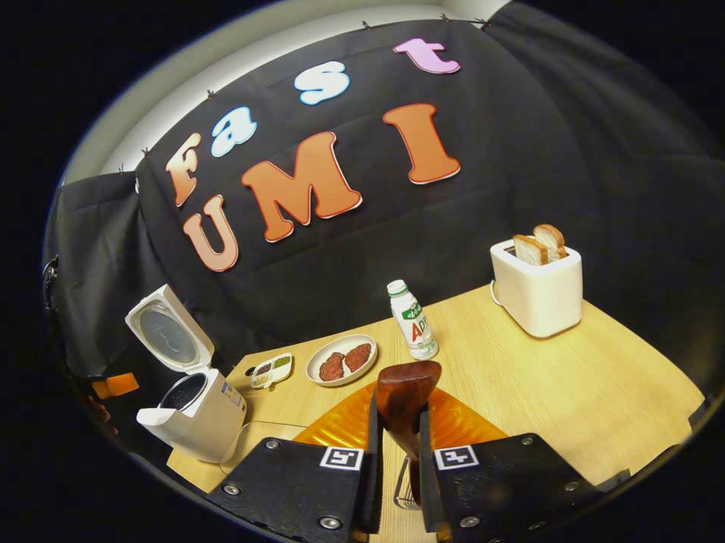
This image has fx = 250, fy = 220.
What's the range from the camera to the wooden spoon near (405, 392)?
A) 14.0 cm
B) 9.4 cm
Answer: B
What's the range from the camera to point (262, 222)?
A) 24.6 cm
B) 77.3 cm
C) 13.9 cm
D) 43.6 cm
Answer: B
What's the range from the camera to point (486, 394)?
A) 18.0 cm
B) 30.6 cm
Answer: B
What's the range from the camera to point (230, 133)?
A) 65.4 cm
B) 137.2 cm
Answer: A
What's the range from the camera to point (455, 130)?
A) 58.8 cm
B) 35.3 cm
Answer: A
